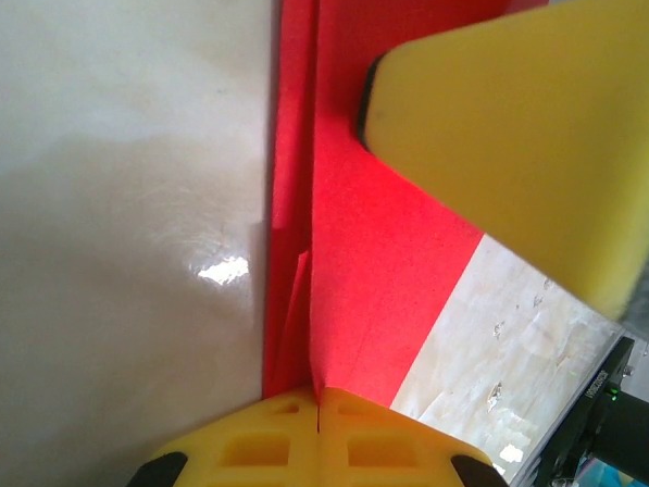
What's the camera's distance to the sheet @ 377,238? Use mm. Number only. 93
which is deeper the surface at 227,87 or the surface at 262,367 surface at 262,367
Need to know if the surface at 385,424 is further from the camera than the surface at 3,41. Yes
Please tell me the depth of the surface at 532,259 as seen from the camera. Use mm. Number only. 51
